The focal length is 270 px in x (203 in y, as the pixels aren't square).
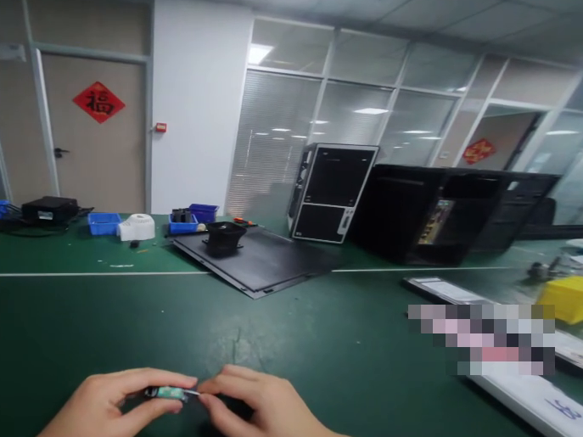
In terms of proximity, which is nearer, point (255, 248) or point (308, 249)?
point (255, 248)

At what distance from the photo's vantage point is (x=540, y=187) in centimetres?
108.7

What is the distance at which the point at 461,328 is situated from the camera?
0.537m

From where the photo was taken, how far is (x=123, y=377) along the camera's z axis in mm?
195

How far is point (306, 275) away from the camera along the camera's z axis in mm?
681

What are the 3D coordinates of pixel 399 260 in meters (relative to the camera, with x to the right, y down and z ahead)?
(0.298, 0.168, 0.895)

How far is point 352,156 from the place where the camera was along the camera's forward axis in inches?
34.79

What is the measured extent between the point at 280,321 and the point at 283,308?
4.6cm

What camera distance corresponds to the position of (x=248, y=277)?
58.8 centimetres

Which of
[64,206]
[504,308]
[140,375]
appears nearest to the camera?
[140,375]

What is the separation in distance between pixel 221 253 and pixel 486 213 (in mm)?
728

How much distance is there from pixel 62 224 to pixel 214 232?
52.9 centimetres

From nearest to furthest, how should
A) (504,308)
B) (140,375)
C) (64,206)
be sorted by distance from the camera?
1. (140,375)
2. (504,308)
3. (64,206)

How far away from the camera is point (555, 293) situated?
68.4 centimetres

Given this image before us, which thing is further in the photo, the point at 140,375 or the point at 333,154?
the point at 333,154

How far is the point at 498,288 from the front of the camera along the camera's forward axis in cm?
87.5

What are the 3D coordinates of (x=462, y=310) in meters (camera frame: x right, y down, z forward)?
(0.277, 0.211, 0.543)

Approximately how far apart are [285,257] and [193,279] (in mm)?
312

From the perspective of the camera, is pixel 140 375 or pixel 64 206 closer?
pixel 140 375

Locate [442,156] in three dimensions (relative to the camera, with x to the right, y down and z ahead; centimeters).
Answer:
(173.4, -98.5, 399.7)

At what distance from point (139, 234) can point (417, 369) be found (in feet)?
2.381

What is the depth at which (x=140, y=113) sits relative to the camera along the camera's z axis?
94.33 inches

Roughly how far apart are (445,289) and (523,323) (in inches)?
6.56
